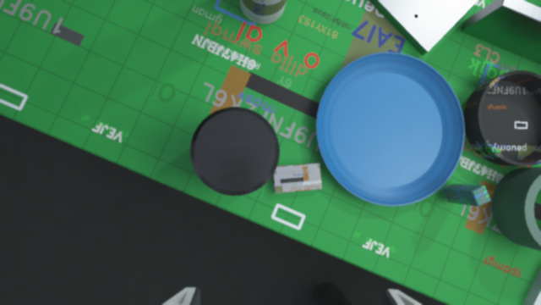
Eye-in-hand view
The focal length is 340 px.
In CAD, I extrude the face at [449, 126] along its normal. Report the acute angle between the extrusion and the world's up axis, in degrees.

27

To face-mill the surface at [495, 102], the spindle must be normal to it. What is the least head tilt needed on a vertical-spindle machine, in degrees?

0

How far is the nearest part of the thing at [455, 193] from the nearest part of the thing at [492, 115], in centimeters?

4.8

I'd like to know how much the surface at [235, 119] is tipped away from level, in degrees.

0

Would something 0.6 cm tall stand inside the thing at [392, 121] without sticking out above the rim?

yes

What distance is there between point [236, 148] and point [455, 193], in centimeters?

26.6

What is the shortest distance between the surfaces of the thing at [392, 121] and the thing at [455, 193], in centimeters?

0.9

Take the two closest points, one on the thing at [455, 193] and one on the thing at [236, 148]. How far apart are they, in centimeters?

21.3

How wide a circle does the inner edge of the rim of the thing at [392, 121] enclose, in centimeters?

17.5

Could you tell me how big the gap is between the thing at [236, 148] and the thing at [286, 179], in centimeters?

0.6

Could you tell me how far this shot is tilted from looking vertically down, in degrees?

7

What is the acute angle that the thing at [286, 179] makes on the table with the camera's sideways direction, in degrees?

5

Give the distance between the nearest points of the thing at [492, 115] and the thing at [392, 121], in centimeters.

0.9

